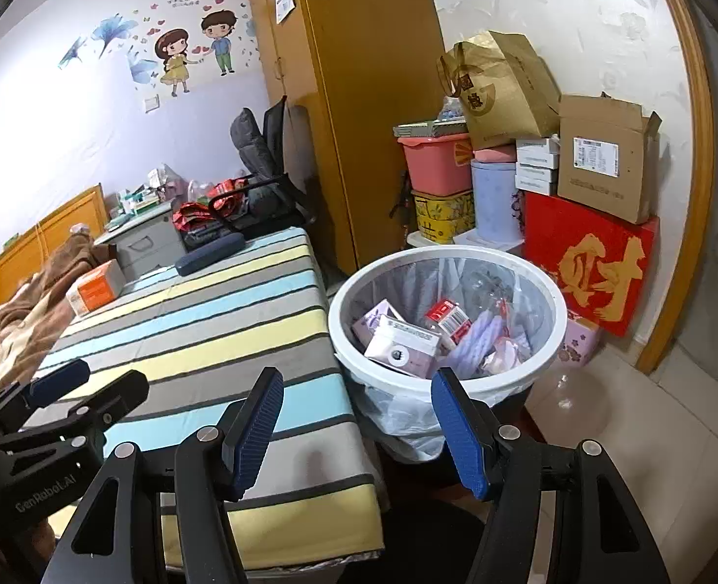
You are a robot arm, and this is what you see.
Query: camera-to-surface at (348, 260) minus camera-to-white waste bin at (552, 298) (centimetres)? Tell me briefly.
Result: By about 92.4 cm.
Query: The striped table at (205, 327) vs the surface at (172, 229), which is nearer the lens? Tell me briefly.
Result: The striped table at (205, 327) is the nearer one.
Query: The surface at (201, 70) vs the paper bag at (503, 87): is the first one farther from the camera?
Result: Yes
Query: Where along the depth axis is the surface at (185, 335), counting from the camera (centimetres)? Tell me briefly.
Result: Its depth is about 32.8 cm.
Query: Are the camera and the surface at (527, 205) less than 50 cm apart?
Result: No
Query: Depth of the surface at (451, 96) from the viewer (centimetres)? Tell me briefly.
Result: Maybe 68.9 cm.
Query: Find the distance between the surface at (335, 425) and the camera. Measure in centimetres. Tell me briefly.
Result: The depth is 19.9 cm.
